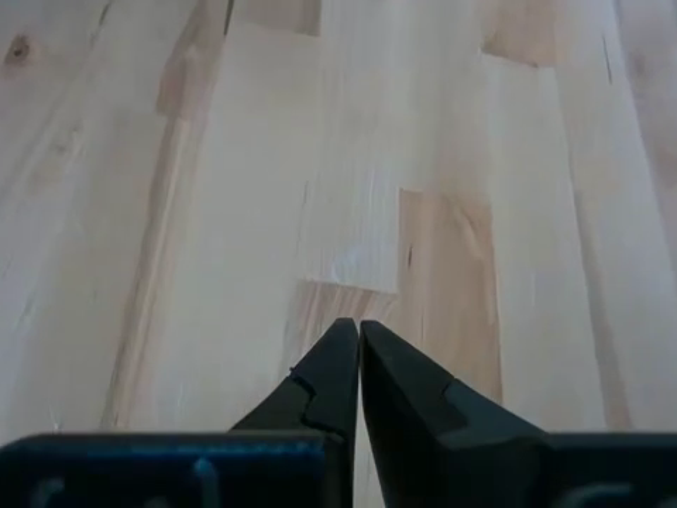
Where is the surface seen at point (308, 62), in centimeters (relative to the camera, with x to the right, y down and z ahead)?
(-1.5, -9.4, 22.4)

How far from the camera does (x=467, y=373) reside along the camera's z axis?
18.1cm

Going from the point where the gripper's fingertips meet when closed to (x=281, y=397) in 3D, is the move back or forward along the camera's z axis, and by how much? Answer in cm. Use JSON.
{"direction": "back", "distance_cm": 4.3}

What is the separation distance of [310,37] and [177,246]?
0.427ft

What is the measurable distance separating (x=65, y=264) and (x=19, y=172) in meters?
0.04

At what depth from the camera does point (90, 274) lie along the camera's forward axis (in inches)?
6.46

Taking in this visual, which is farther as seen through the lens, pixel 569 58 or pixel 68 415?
pixel 569 58

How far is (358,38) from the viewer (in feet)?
0.78

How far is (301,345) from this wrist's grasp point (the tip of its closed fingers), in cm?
6.5

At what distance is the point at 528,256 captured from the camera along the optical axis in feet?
0.68

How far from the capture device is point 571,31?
0.27 meters

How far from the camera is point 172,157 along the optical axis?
18.9 cm

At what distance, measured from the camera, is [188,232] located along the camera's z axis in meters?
0.18

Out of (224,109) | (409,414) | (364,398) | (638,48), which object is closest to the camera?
(409,414)

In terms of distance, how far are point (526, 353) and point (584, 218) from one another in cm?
7.8

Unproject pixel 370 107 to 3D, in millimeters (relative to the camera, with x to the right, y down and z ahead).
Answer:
(15, -70, 221)

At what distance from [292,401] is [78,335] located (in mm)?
124

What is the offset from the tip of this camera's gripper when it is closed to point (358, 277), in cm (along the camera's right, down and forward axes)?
(0.3, -1.1, 7.6)

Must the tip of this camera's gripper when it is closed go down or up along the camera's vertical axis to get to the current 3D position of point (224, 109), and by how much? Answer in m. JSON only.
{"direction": "up", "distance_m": 0.085}

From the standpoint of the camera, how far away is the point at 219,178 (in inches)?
7.47

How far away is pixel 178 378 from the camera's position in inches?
6.20

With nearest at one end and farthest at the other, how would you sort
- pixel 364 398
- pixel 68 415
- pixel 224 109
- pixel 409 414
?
1. pixel 409 414
2. pixel 364 398
3. pixel 68 415
4. pixel 224 109

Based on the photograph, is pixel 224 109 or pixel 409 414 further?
pixel 224 109

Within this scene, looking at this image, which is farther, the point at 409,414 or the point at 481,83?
the point at 481,83

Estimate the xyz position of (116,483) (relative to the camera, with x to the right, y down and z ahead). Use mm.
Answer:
(-17, 18, 34)

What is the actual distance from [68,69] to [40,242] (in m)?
0.08

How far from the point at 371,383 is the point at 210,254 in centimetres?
10.9
